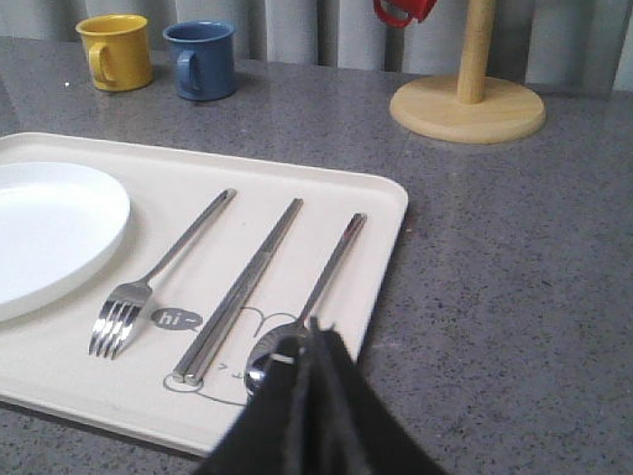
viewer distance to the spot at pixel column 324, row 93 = 26.0 inches
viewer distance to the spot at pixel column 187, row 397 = 12.4 inches
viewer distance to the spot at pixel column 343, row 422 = 3.3 inches
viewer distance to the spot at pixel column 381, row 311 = 14.6 inches
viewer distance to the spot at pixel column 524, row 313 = 14.5 inches
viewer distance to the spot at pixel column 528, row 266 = 15.9 inches
